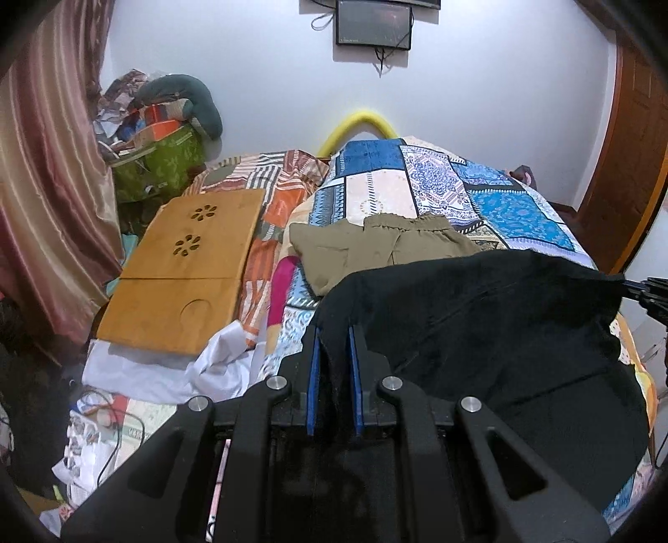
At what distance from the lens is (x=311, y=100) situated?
1.22m

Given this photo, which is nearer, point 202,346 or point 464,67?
point 202,346

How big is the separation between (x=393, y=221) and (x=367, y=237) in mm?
81

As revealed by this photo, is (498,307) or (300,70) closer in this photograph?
(498,307)

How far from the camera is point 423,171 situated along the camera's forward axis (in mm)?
640

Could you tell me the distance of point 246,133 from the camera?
133.7 cm

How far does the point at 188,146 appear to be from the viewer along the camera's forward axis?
1.15 metres

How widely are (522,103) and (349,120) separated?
1.22 m

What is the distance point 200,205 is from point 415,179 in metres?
0.60

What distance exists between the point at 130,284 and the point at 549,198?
2.71 m

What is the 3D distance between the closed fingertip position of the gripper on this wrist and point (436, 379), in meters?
0.09

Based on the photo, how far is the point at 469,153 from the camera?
1437mm

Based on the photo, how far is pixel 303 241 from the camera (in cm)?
43.1

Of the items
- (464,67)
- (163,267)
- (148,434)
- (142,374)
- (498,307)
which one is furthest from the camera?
(464,67)

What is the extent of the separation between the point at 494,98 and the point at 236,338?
1829 mm

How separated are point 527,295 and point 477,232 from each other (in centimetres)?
34.6

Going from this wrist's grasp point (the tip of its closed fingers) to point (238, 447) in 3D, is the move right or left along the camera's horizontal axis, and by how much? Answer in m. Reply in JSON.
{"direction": "left", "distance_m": 0.023}

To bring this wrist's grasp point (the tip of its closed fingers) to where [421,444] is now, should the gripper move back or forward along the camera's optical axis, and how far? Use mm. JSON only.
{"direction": "back", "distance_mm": 82}

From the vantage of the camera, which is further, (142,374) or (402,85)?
(402,85)

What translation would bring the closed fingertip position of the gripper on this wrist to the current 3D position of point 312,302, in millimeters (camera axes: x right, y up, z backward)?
(-34, -14, -257)

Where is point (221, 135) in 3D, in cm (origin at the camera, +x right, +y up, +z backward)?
(-70.4, 83.5, -132.2)

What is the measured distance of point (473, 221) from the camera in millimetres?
546

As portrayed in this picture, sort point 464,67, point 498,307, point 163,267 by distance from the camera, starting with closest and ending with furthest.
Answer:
point 498,307, point 163,267, point 464,67

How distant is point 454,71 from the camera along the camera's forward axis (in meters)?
1.04

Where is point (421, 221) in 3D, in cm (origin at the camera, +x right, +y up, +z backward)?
(17.6, 9.9, -50.1)

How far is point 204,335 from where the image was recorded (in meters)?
0.38

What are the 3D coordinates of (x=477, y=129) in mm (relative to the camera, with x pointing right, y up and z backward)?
(928, 916, -1301)
